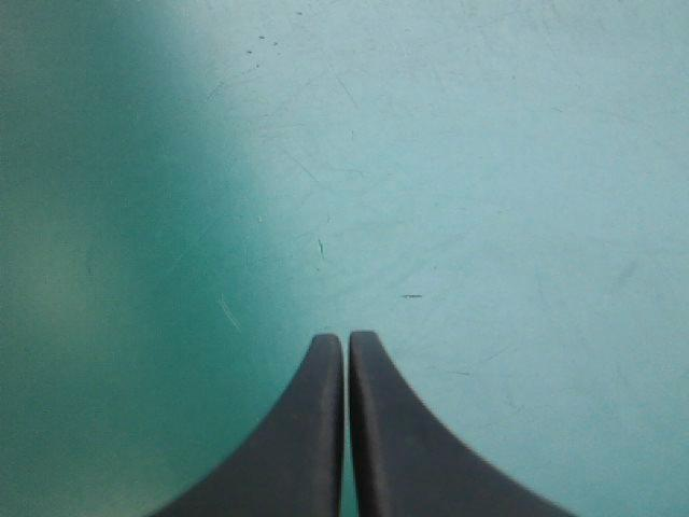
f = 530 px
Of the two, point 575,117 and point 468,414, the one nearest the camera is point 468,414.
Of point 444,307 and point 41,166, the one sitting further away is point 41,166.
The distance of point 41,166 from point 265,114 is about 12.6 cm.
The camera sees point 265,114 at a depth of 30.3 cm.
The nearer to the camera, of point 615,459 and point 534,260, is point 615,459.
